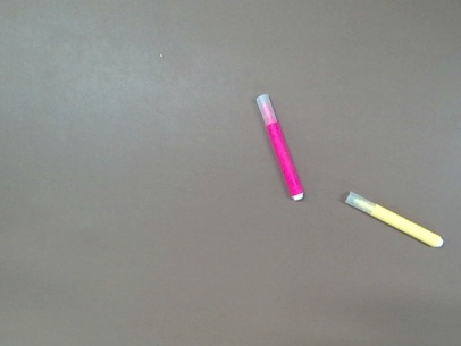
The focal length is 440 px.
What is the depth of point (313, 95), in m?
0.54
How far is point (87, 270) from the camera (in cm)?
56.8
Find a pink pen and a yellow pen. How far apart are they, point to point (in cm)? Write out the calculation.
Pink pen: at (281, 149), depth ~ 53.3 cm
Yellow pen: at (354, 200), depth ~ 54.8 cm
Difference across the image ~ 11.1 cm
Depth difference = 54.8 - 53.3 = 1.5 cm
Straight-line distance = sqrt(difference across the image**2 + depth difference**2) = sqrt(11.1**2 + 1.5**2) = 11.2 cm
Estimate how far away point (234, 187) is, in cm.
55.2
